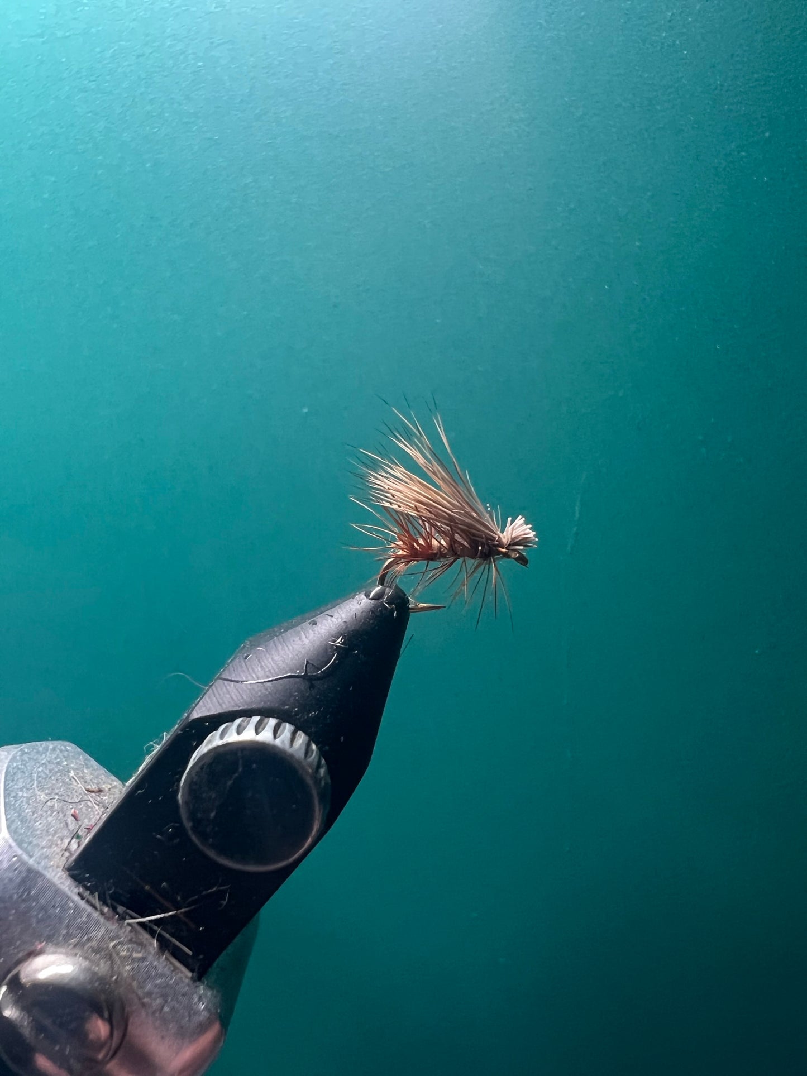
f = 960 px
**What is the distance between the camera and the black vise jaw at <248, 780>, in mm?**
64 millimetres

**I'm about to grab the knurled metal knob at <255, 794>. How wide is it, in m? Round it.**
0.01 metres

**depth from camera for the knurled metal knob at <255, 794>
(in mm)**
64 millimetres

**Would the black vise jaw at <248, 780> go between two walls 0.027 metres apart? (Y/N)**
Y

